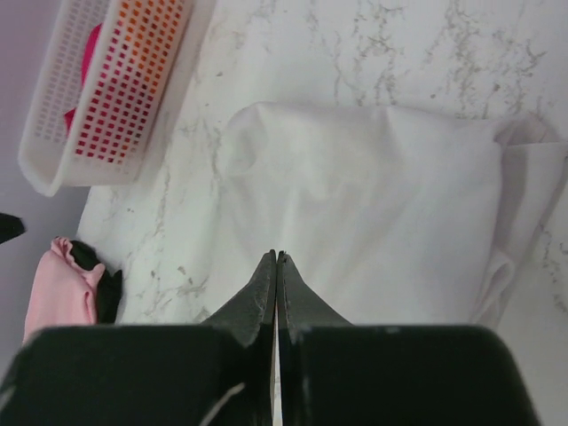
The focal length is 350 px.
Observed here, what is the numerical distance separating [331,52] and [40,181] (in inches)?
15.75

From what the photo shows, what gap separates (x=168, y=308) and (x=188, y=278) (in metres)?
0.048

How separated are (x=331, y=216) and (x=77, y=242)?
0.502 meters

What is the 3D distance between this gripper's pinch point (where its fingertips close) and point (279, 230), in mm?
147

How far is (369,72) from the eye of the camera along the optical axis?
0.264 metres

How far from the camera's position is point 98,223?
55.7cm

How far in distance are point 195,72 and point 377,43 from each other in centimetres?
25.9

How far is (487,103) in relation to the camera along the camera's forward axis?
0.205 meters

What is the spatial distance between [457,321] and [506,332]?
24 mm

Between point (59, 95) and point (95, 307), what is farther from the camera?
point (59, 95)

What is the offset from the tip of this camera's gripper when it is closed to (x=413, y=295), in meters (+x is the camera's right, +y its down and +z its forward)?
(0.082, 0.029, 0.064)

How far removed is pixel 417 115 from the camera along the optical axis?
232 millimetres

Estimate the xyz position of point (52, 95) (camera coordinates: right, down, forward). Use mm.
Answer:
(-376, -194, 563)

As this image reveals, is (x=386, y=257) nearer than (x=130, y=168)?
Yes

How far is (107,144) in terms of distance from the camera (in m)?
0.434

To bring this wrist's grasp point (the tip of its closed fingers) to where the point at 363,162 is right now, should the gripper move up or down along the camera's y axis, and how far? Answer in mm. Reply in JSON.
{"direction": "up", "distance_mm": 58}

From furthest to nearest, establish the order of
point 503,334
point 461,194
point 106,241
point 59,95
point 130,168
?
point 59,95 → point 106,241 → point 130,168 → point 461,194 → point 503,334

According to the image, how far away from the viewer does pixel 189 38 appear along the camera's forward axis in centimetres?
46.8

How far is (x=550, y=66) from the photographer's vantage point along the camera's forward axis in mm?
187

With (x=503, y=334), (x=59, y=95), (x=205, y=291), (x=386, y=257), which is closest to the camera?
(x=503, y=334)

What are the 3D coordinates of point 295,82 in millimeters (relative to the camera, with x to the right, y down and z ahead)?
(12, -121, 317)

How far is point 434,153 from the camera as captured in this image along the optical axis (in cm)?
22.0

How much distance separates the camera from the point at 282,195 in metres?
0.298

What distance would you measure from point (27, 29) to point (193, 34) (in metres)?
0.289

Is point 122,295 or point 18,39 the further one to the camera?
point 18,39

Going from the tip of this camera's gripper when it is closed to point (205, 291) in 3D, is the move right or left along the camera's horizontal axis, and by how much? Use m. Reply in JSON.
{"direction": "left", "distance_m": 0.075}

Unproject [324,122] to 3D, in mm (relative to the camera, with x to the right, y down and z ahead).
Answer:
(32, -69, 264)
